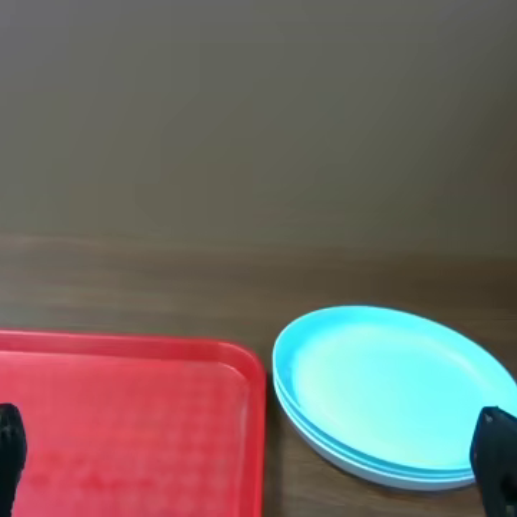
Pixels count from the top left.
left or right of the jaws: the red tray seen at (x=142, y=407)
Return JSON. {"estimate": "left"}
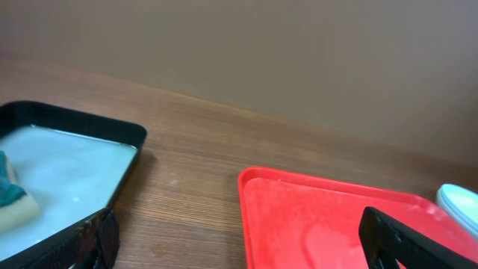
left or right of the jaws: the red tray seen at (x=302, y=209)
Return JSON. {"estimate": "right"}
